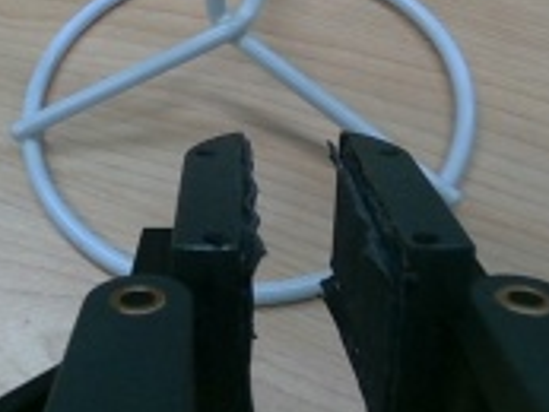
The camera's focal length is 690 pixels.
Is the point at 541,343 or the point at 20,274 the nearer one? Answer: point at 541,343
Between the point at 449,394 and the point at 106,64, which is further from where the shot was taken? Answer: point at 106,64
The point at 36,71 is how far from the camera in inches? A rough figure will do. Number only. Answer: 8
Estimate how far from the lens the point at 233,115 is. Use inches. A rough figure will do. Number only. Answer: 8
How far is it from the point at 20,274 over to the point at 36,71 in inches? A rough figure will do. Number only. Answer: 3
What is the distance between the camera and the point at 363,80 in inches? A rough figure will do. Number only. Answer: 8
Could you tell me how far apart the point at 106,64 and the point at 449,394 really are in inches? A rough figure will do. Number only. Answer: 7
